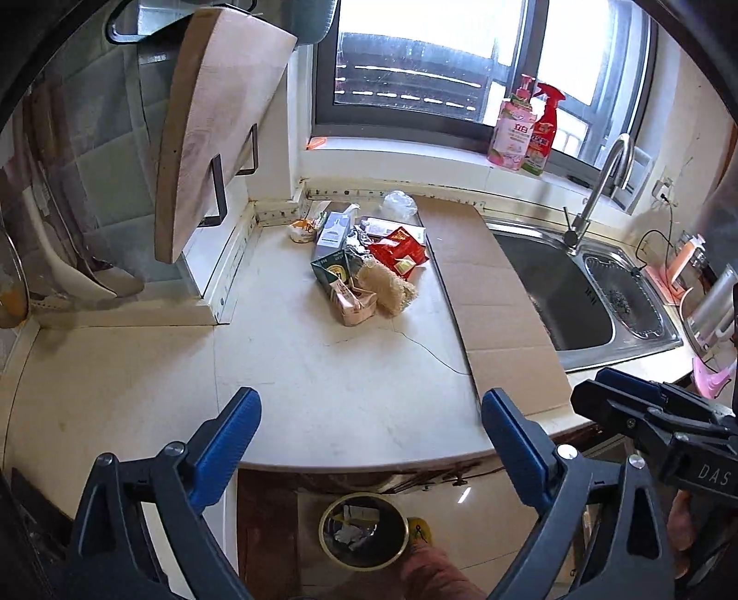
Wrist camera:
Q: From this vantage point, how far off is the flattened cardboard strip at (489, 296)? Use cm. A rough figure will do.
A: Approximately 43 centimetres.
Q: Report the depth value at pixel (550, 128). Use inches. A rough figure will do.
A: I'd estimate 20 inches.
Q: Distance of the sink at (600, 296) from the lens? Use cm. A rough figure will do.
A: Estimated at 51 centimetres.
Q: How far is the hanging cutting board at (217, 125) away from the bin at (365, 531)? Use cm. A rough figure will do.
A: Approximately 106 centimetres.
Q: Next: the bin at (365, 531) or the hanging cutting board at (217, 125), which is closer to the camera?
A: The hanging cutting board is in front.
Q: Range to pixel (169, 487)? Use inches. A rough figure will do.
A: I'd estimate 2 inches.
